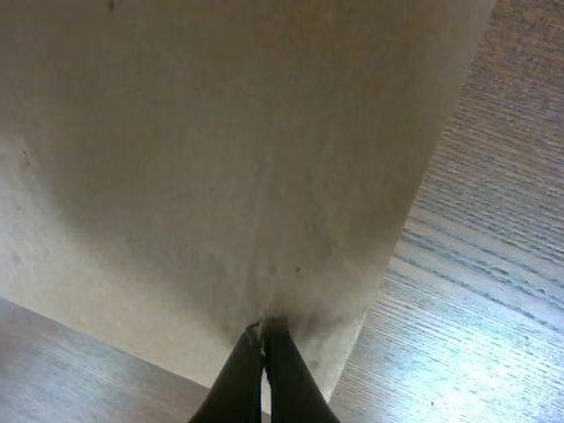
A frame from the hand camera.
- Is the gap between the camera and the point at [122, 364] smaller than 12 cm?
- Nope
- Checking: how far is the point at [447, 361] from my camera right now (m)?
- Roughly 0.200 m
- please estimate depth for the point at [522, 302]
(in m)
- Roughly 0.180 m
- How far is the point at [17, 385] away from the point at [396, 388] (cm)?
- Roughly 30.4 cm
